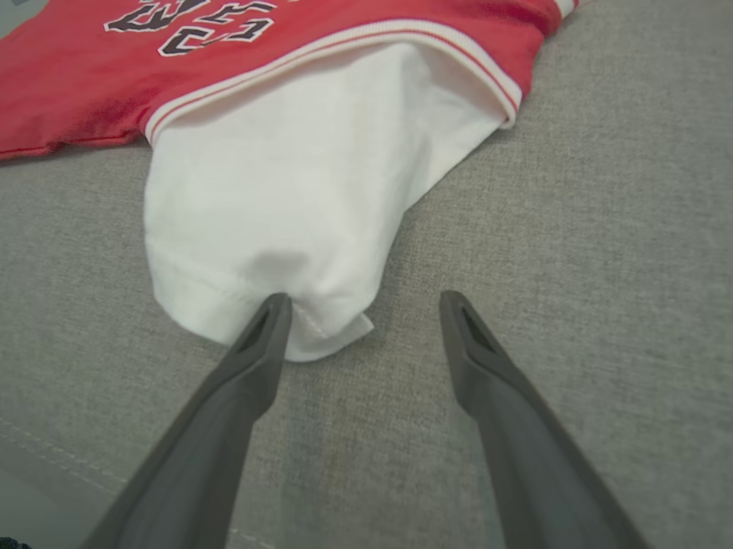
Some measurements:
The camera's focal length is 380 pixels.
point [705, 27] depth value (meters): 0.155
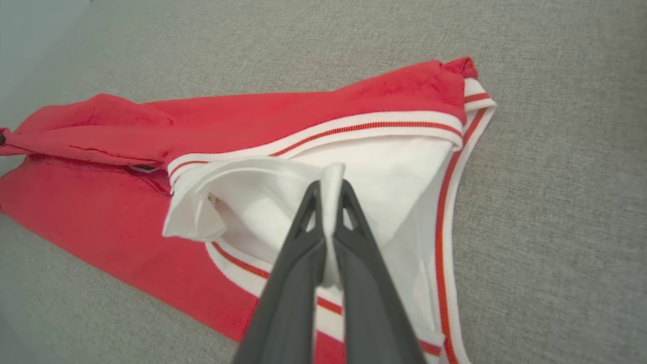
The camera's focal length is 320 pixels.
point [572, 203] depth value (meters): 0.145
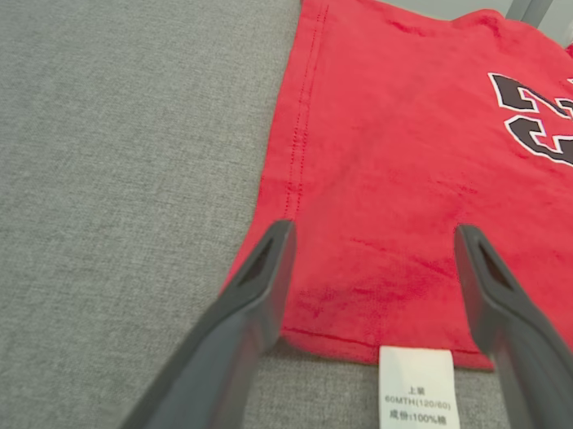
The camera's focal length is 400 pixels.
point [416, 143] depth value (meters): 0.199
